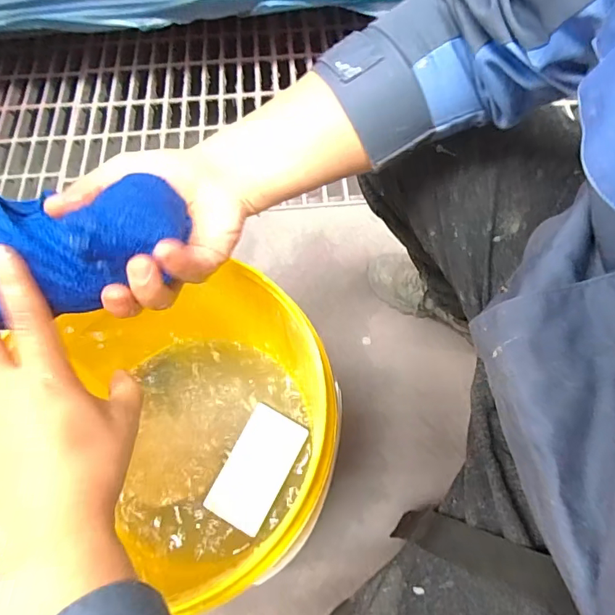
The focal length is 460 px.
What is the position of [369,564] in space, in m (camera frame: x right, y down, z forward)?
(0.081, 0.339, 0.630)

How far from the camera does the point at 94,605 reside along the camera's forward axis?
200mm

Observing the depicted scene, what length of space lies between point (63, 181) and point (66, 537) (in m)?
0.900

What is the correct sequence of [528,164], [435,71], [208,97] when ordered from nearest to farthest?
[435,71] → [528,164] → [208,97]

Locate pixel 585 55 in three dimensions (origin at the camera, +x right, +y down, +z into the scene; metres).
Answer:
(0.153, -0.139, 0.251)

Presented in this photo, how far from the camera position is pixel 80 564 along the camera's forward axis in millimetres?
211

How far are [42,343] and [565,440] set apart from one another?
0.268 meters

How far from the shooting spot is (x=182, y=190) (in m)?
0.309

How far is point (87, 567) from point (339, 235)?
689 millimetres

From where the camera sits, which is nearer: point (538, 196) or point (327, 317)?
point (538, 196)

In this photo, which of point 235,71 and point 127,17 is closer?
point 127,17

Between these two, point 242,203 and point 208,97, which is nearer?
point 242,203

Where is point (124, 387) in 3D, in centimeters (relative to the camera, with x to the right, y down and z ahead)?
(-12.0, 5.2, 30.2)

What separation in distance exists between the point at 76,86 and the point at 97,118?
11.4 centimetres

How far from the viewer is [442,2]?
0.979ft

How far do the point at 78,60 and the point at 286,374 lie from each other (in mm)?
1112

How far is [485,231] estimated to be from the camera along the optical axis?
41.8 centimetres

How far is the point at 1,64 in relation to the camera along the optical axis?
1.147m

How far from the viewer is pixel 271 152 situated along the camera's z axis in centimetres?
32.5

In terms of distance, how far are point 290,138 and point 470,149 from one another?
17.3 cm

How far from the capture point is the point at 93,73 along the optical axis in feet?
3.478

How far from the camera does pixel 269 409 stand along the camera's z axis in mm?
575

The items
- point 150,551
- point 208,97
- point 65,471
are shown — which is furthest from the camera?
point 208,97
